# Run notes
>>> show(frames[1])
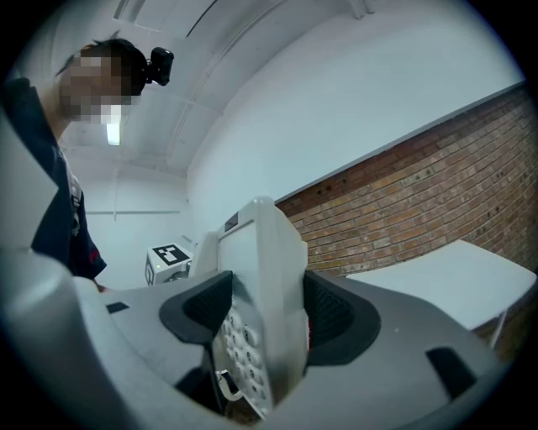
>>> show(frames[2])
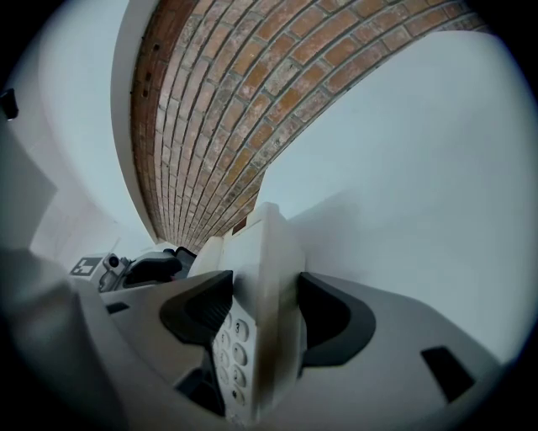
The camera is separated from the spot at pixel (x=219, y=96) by 1.0 ft.
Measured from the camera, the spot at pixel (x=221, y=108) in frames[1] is 5.0 ft away.
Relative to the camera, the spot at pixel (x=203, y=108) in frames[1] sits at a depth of 4.8 ft.
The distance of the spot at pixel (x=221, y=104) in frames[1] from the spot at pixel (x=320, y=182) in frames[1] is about 6.0 ft.
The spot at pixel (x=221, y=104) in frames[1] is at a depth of 4.9 ft.
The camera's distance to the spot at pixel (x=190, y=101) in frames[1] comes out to 4.2 ft.
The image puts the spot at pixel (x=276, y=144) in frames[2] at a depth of 1.4 ft.
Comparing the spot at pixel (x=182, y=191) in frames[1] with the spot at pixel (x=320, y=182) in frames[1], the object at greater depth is the spot at pixel (x=182, y=191) in frames[1].
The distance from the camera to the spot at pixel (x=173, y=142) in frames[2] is 1.5 ft.
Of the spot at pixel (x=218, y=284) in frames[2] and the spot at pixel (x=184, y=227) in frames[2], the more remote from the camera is the spot at pixel (x=184, y=227) in frames[2].
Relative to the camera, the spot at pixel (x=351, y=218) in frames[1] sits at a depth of 2.5 ft.
